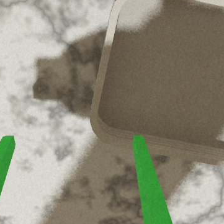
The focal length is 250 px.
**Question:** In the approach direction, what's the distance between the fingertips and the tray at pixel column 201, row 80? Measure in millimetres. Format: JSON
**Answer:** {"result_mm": 34}

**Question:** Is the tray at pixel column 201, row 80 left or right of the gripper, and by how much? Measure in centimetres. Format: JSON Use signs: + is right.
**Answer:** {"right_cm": 7.3}

